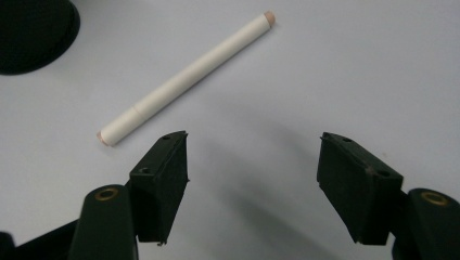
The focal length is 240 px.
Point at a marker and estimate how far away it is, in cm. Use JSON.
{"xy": [186, 81], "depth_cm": 15.7}
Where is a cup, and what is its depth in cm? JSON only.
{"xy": [34, 33], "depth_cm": 16.1}
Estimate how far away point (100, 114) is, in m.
0.160
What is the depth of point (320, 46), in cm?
17.3
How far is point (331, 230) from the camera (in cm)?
12.9
